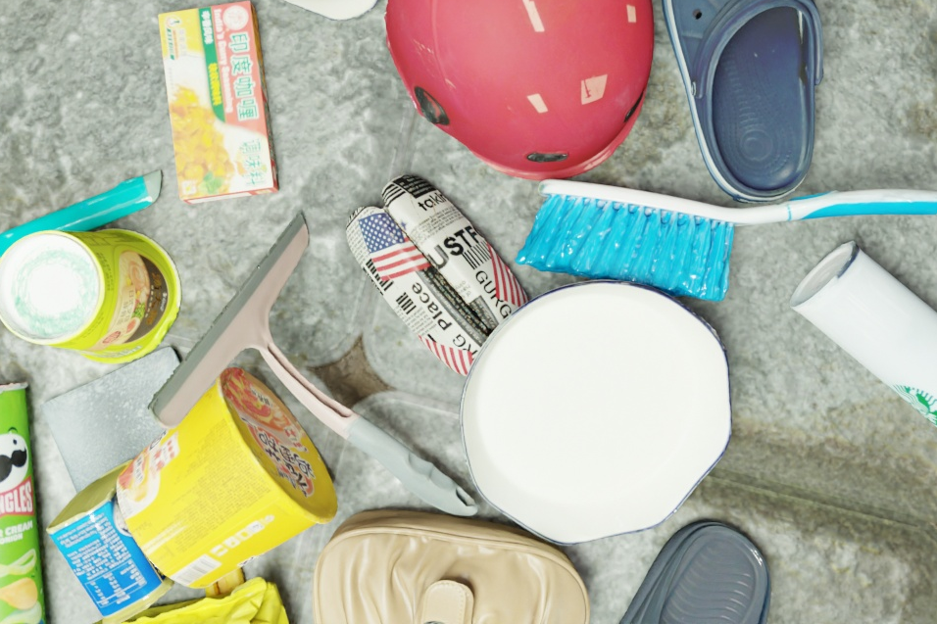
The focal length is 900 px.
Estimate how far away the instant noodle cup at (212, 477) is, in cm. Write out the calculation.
Endpoints: (133, 538), (302, 425)
Actual size ≈ 15.0 cm
Size in the image = √((302 - 133)² + (538 - 425)²) = 203 px
Depth = focal length × actual size / size in the image = 900 × 15.0 / 203 = 66.5 cm
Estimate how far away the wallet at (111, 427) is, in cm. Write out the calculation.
Endpoints: (45, 420), (180, 357)
Actual size ≈ 12.1 cm
Size in the image = √((180 - 45)² + (420 - 357)²) = 149 px
Depth = focal length × actual size / size in the image = 900 × 12.1 / 149 = 73.1 cm
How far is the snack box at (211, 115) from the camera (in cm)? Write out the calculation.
Endpoints: (202, 7), (228, 198)
Actual size ≈ 15.8 cm
Size in the image = √((228 - 202)² + (198 - 7)²) = 193 px
Depth = focal length × actual size / size in the image = 900 × 15.8 / 193 = 73.7 cm
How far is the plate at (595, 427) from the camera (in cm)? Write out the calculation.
Endpoints: (460, 412), (730, 412)
Actual size ≈ 20.2 cm
Size in the image = 730 - 460 = 270 px
Depth = focal length × actual size / size in the image = 900 × 20.2 / 270 = 67.3 cm
